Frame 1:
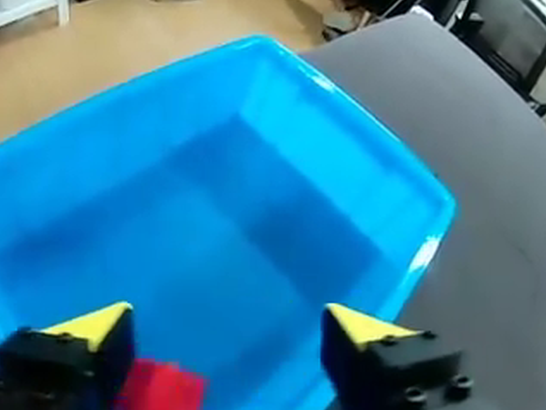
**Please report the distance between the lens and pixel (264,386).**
6.9 in

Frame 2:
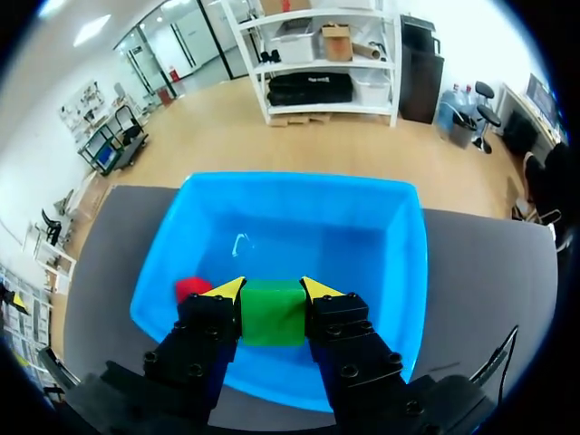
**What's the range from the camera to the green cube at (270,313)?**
3.4 in

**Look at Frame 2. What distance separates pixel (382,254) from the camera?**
6.7 in

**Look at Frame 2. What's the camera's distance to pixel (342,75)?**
50.0 in

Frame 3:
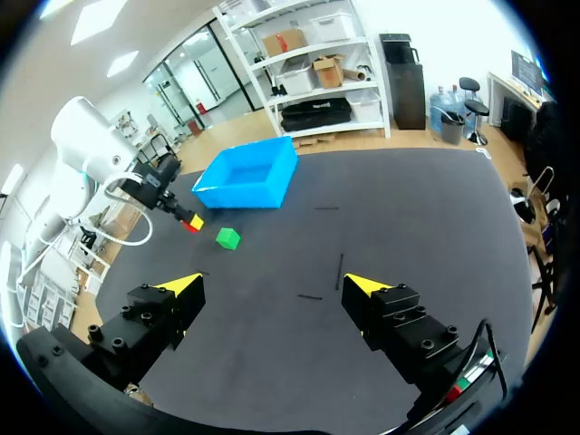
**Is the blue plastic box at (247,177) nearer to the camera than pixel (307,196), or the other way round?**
pixel (307,196)

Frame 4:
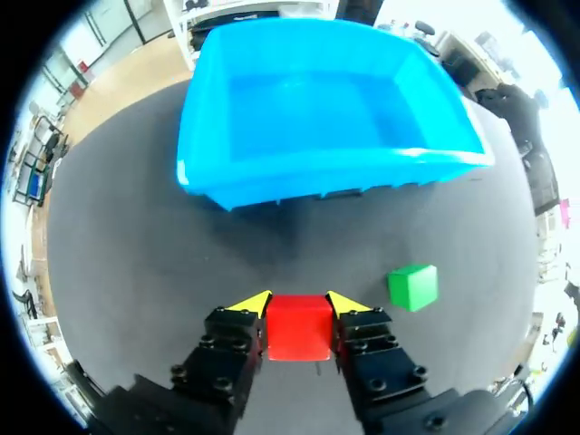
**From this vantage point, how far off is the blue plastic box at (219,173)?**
2.8 in

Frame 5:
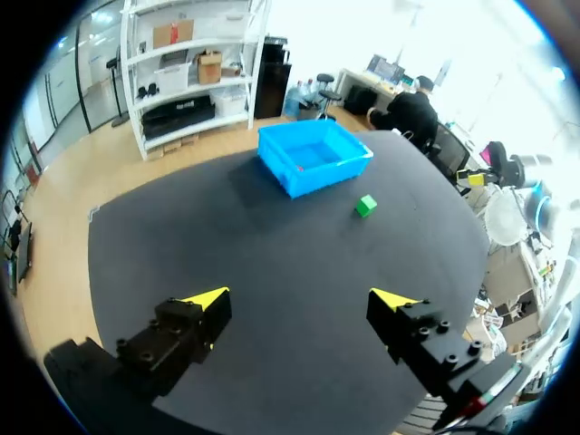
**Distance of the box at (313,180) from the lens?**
14.3 in

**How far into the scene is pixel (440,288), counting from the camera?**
12.7 in

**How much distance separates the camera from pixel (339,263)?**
12.4 in

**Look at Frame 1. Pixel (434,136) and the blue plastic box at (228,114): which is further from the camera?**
pixel (434,136)

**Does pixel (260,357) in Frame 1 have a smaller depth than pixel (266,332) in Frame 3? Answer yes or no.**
yes

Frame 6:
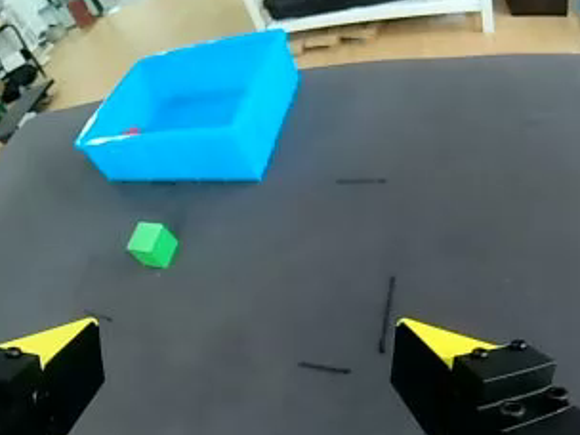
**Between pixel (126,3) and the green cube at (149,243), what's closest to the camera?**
the green cube at (149,243)

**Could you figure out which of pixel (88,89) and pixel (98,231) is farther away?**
pixel (88,89)

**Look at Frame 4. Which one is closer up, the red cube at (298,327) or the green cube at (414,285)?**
the red cube

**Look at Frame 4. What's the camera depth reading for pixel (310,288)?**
5.3 in

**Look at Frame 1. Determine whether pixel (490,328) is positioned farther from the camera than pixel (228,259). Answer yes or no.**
yes

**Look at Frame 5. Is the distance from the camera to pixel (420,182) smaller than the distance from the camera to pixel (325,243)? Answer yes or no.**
no

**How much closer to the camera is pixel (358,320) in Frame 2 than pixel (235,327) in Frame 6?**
9.2 in

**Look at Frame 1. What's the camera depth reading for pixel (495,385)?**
8.6 in

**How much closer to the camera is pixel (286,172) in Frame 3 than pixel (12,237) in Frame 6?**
3.0 in

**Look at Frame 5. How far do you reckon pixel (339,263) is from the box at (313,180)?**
6.4 in

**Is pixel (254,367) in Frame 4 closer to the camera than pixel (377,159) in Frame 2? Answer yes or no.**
yes

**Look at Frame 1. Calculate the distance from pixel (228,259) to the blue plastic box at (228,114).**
4.2 in

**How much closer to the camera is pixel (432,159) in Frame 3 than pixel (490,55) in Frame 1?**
37.2 in

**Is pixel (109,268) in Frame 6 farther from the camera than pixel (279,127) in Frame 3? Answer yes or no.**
no

